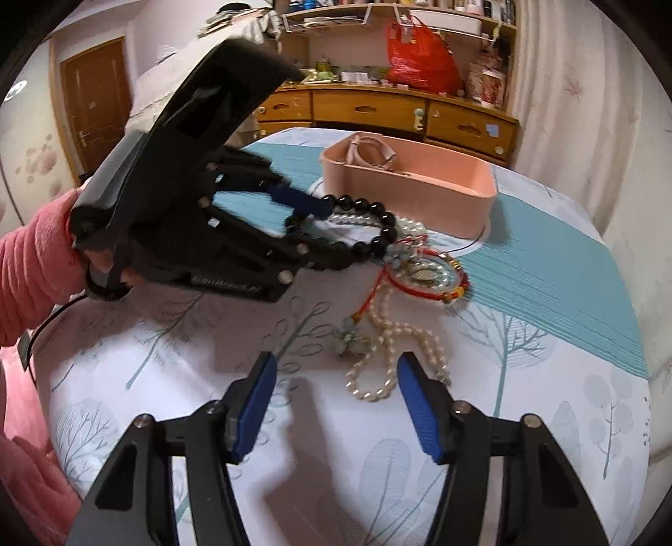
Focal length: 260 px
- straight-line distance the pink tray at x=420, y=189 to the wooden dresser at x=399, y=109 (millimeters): 872
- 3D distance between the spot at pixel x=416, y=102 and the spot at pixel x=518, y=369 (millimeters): 993
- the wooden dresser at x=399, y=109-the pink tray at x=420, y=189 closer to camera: pink tray
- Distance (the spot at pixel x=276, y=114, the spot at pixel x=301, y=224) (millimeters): 1142
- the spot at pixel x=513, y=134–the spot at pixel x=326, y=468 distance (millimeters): 1073
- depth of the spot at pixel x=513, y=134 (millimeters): 647
